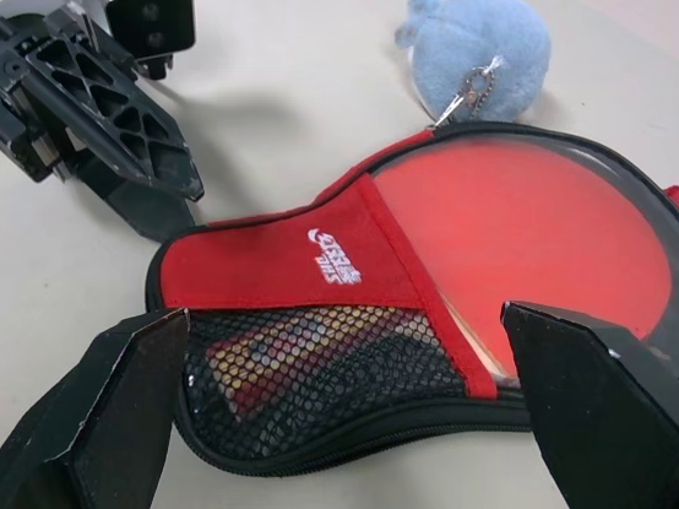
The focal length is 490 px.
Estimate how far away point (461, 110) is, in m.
0.278
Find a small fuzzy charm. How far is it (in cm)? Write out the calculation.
Location: (479, 47)
Edges: (409, 55), (549, 58)
Span in the image = √((549 - 409)² + (58 - 55)²) = 140 px
Physical span ≈ 7.6 cm
Depth = focal length · physical span / span in the image = 490 · 7.6 / 140 = 26.6 cm
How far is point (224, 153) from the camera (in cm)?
26.0
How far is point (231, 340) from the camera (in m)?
0.181
